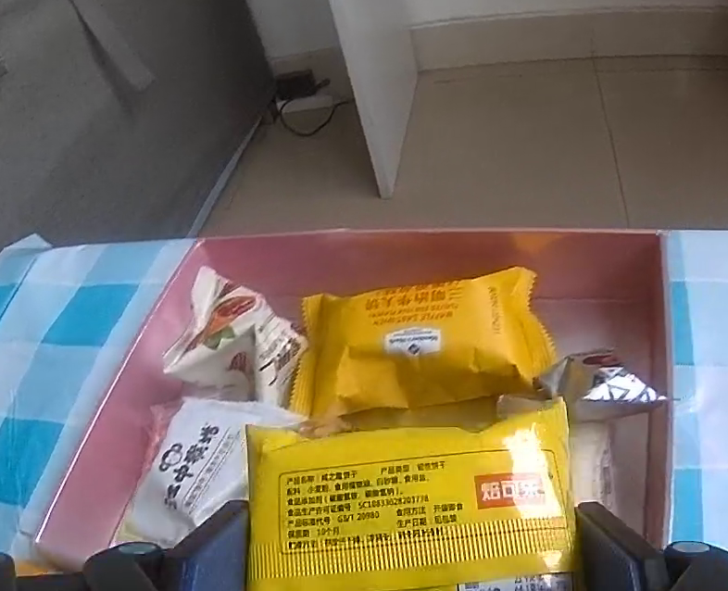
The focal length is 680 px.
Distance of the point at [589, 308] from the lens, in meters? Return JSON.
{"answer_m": 0.336}
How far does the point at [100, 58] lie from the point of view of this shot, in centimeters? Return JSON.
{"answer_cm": 75.1}
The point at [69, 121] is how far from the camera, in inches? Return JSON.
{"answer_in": 27.7}
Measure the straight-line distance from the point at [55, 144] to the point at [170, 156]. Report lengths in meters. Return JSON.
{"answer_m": 0.235}
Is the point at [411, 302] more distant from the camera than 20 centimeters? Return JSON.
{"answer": true}
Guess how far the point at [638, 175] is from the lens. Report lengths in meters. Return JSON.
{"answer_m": 0.931}
